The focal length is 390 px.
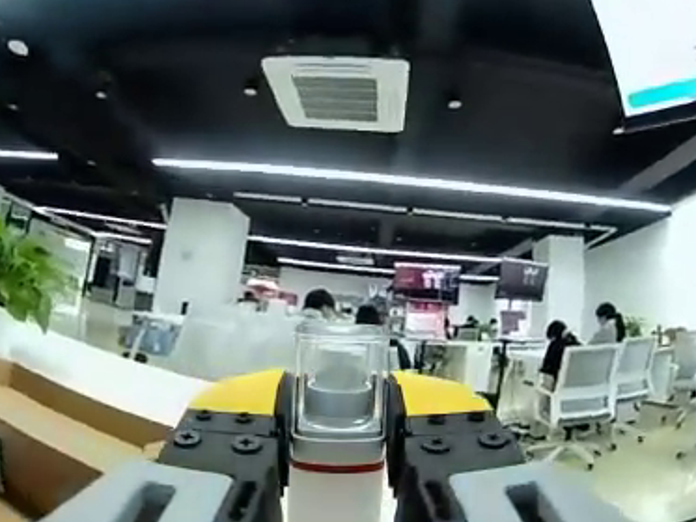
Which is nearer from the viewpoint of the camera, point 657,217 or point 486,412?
point 486,412

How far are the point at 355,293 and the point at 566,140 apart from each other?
3205 mm

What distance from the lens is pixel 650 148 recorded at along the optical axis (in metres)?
2.926

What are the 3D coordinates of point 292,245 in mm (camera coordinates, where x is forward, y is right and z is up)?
(5100, -724, 202)

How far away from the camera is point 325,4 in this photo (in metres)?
1.958

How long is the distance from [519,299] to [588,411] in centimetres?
126.7

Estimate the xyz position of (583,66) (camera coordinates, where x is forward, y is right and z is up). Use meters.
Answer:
(2.143, 1.680, 1.273)

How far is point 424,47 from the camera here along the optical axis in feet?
7.359

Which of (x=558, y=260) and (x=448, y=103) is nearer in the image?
(x=448, y=103)

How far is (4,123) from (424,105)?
501.0 cm

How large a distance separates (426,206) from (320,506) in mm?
4908

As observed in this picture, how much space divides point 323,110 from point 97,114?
7.935 ft

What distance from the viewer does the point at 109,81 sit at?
2690 millimetres

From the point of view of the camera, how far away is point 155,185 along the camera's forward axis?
4791 millimetres

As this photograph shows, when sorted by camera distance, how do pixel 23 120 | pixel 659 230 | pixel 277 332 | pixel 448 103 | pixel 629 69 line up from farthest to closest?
pixel 659 230 > pixel 23 120 > pixel 448 103 > pixel 277 332 > pixel 629 69

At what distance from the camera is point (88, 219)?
15.691ft

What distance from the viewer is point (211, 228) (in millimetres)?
4993

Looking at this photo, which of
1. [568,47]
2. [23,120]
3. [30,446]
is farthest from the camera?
[23,120]

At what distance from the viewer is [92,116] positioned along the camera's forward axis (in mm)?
3243

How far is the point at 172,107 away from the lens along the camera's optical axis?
10.068ft

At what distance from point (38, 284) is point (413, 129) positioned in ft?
10.005

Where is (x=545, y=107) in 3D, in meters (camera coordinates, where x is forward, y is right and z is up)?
(2.668, 1.595, 1.153)

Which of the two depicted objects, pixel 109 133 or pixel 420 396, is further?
pixel 109 133
